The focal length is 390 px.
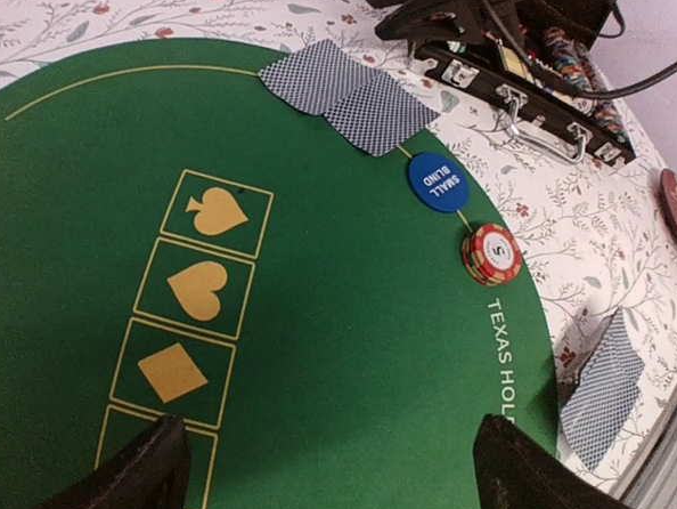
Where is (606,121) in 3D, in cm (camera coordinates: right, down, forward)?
(30.8, -14.9, 35.4)

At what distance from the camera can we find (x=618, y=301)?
292 millimetres

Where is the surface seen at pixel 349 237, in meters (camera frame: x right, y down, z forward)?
(0.006, -0.010, 0.227)

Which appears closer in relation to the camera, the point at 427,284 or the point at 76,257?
the point at 76,257

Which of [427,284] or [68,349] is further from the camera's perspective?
[427,284]

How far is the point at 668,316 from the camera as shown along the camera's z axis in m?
0.317

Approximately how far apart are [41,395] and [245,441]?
4.11 inches

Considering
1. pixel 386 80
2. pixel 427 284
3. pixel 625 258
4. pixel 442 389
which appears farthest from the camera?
pixel 625 258

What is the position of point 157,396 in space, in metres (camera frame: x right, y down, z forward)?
(-0.085, 0.068, 0.163)

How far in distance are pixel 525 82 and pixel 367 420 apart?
0.316 m

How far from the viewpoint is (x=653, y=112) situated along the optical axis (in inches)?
19.23

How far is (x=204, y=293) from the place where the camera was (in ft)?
0.620

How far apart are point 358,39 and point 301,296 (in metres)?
0.244

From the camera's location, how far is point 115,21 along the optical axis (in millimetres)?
243

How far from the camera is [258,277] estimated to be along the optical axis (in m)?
0.201

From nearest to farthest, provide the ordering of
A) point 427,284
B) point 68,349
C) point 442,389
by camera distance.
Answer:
point 68,349 → point 442,389 → point 427,284

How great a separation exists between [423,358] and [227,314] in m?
0.110

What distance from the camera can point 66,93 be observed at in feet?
0.672

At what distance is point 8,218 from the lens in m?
0.165

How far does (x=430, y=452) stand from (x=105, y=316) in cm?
18.4

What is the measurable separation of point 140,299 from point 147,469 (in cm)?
12.3

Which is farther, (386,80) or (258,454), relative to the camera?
(386,80)

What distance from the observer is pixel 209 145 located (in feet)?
0.730
